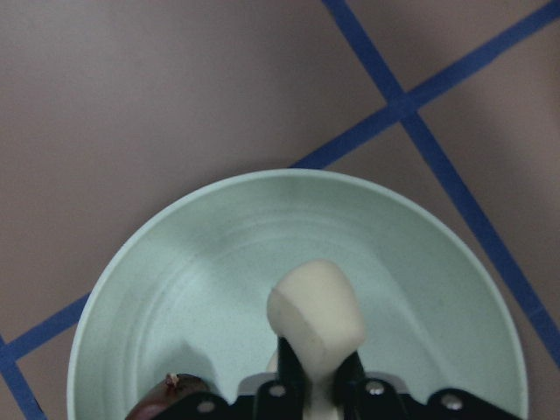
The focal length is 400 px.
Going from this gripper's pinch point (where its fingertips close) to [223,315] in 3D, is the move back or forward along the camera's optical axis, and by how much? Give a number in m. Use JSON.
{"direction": "forward", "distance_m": 0.037}

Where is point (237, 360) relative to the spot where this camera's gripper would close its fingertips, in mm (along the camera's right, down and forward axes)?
(-34, 15, 37)

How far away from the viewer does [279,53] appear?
0.204 meters

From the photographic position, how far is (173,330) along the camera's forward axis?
198 mm

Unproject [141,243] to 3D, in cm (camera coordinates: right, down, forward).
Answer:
(-6.4, 1.5, 18.1)

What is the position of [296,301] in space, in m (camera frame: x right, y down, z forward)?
(0.005, 0.036, 0.158)

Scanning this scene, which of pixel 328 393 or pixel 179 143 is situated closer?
pixel 328 393

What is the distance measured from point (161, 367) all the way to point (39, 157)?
124 millimetres

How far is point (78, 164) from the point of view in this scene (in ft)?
0.682

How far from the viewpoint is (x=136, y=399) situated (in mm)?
195

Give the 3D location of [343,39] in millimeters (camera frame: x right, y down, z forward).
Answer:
(30, -85, 203)

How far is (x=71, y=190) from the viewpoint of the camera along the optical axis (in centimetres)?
20.8

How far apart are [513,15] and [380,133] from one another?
88mm

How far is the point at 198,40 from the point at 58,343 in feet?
0.558

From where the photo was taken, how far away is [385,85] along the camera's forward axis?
0.201m

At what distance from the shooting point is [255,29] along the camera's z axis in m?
0.205

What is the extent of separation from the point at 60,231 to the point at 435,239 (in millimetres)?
184

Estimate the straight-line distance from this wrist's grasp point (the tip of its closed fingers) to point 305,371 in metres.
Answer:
0.021

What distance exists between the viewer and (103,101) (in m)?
0.208

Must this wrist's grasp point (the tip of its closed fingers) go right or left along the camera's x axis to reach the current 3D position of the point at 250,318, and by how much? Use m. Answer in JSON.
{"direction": "left", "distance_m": 0.028}

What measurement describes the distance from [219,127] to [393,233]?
100 millimetres

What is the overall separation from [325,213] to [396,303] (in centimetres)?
5.5

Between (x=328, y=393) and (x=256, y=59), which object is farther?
(x=256, y=59)

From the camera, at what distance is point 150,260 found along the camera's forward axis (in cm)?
18.8
